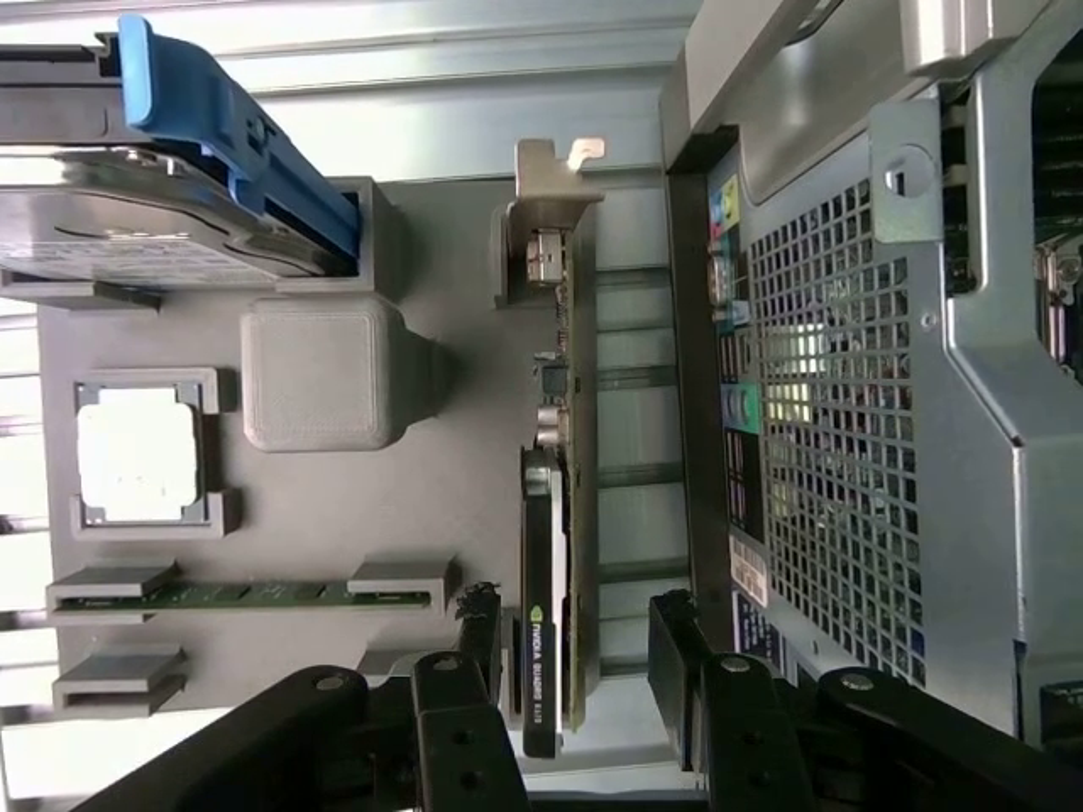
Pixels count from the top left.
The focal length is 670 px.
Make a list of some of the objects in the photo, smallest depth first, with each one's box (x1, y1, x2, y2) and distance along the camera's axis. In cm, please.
- gray plastic block: [242, 296, 437, 452], 12.3 cm
- metal computer case: [741, 2, 1083, 744], 12.7 cm
- hard drive: [0, 147, 354, 289], 14.2 cm
- gray plastic block: [0, 271, 161, 313], 22.2 cm
- gray plastic block: [276, 178, 406, 299], 22.9 cm
- gray plastic block: [52, 645, 184, 719], 24.3 cm
- gray plastic block: [347, 562, 460, 614], 24.4 cm
- gray plastic block: [46, 558, 179, 626], 24.7 cm
- gray plastic block: [76, 367, 237, 414], 25.1 cm
- gray plastic block: [69, 489, 242, 541], 25.4 cm

